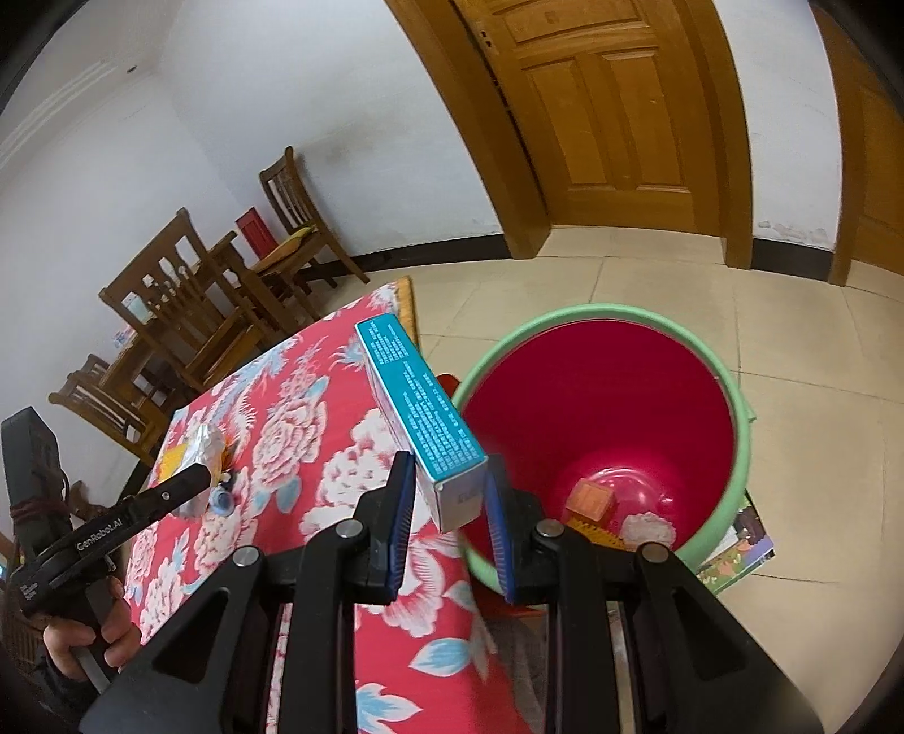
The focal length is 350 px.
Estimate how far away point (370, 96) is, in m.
1.049
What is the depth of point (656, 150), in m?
0.909
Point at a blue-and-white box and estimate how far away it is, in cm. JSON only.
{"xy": [428, 427], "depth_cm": 12.0}
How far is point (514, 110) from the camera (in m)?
1.096
